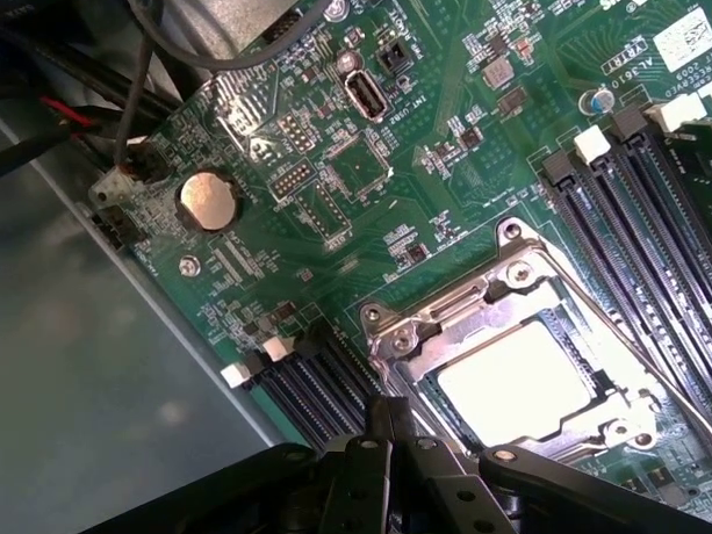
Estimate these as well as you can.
**Does the gap between the lens and the cpu at (515, 374) exceed 9 centimetres?
a: No
b: Yes**
b: Yes

**The cpu at (515, 374) to the green motherboard at (365, 159), how far?
a: 34 centimetres
b: 9 centimetres
c: 65 centimetres
d: 17 centimetres**
b: 9 centimetres

**Now find how far the coin battery at (208, 201) is from the spot at (237, 16).
a: 2 centimetres
b: 6 centimetres
c: 4 centimetres
d: 3 centimetres**
b: 6 centimetres

**Which is closer: the spot at (293, 426), the coin battery at (208, 201)?
a: the coin battery at (208, 201)
b: the spot at (293, 426)**
a: the coin battery at (208, 201)

**Farther one, the spot at (364, 143) or the spot at (80, 351)?
a: the spot at (364, 143)
b: the spot at (80, 351)**
b: the spot at (80, 351)

**Give me the depth of the green motherboard at (365, 159).
a: 2 centimetres
b: 7 centimetres
c: 4 centimetres
d: 15 centimetres**
d: 15 centimetres

**Say the depth of the spot at (38, 197).
a: 16 centimetres
b: 8 centimetres
c: 4 centimetres
d: 2 centimetres**
a: 16 centimetres

